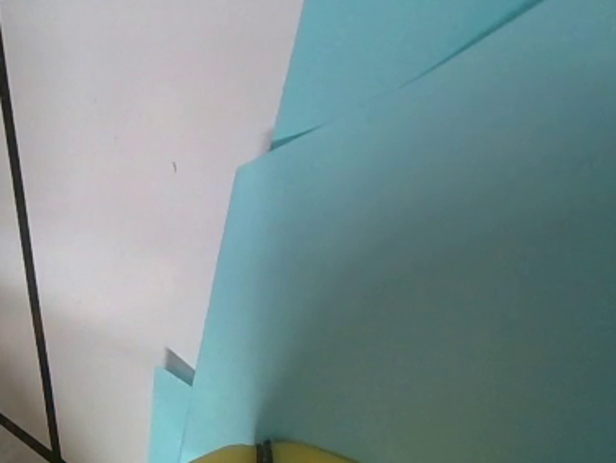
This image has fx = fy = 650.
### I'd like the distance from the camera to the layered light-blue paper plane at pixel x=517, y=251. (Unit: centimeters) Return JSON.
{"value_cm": 6.4}

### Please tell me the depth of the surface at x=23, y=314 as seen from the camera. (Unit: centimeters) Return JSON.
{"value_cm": 13.3}

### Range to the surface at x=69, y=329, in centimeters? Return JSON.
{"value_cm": 12.2}

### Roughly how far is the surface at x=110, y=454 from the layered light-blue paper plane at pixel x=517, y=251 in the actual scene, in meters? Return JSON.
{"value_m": 0.094}

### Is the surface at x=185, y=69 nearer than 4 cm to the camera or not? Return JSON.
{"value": false}

